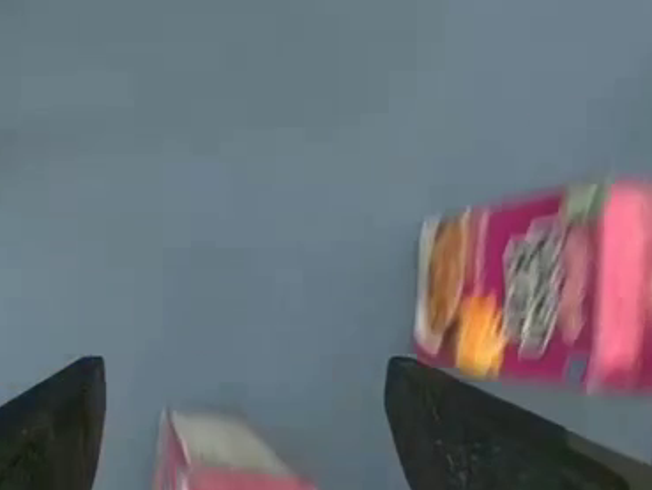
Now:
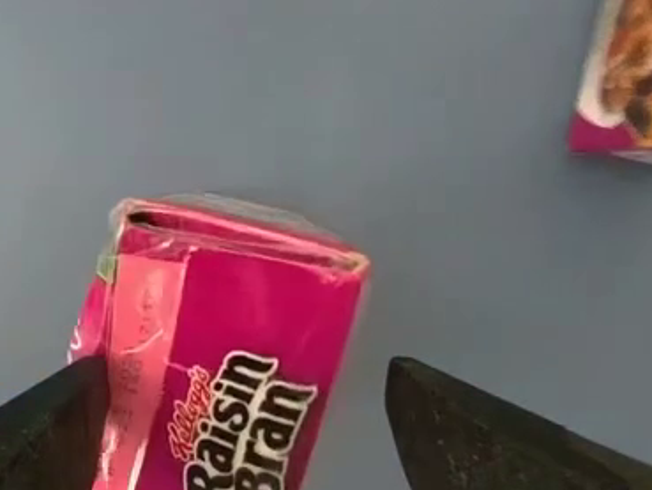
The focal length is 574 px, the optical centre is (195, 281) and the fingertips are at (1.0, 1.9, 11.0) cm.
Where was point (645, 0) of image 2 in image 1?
[439, 281]
